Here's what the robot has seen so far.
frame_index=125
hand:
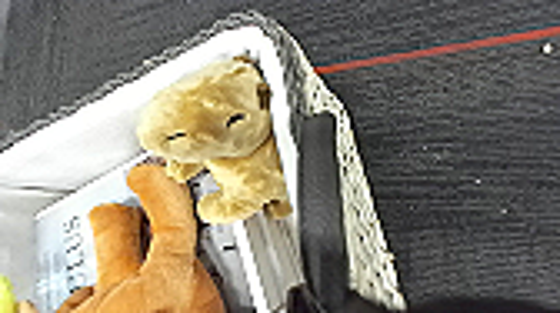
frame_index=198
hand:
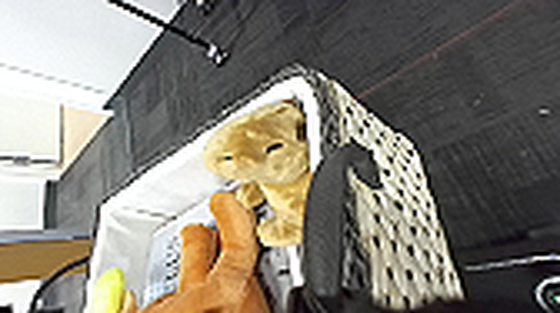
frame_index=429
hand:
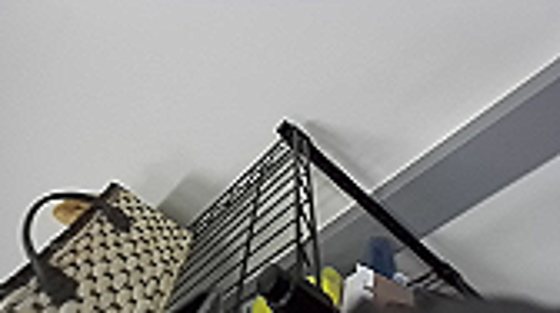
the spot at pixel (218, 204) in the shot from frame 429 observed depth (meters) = 0.620
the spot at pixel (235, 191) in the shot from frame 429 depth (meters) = 0.597
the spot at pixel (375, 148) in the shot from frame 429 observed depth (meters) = 0.521
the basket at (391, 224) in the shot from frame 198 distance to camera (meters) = 0.156
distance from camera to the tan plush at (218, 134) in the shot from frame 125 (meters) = 0.156
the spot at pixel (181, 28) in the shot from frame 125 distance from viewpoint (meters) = 0.426
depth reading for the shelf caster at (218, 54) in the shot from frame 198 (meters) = 1.357
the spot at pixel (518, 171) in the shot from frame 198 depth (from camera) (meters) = 0.645
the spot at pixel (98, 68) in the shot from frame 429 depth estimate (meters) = 0.505
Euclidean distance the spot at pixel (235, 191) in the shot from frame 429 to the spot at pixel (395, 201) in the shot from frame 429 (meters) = 0.312
